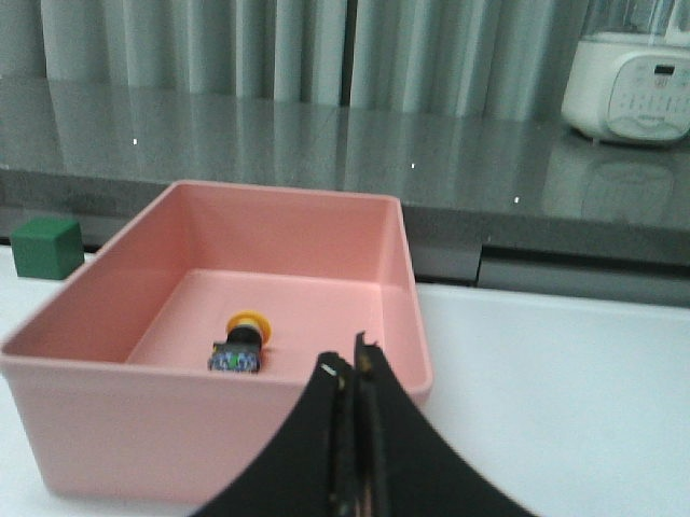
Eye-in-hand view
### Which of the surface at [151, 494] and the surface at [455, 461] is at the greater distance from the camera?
The surface at [151, 494]

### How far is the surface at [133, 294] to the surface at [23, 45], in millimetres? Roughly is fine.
1033 mm

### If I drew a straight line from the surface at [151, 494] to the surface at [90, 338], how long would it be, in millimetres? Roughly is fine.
122 mm

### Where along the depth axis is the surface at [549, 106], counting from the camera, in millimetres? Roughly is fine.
1150 mm

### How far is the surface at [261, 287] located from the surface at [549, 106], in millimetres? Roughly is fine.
858 mm

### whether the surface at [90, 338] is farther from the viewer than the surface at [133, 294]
Nope

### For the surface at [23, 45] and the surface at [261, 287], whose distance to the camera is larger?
The surface at [23, 45]

